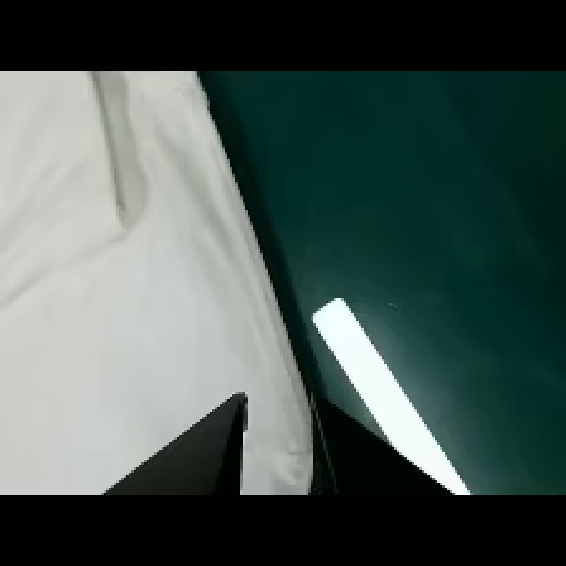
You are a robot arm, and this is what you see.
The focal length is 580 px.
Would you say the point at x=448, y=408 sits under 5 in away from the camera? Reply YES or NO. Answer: NO.
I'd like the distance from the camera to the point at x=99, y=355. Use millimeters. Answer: 342 mm or so.
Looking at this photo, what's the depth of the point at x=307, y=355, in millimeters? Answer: Close to 276 mm.
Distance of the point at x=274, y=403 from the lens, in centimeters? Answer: Roughly 28.7 cm.
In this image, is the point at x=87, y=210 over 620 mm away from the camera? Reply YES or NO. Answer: NO.
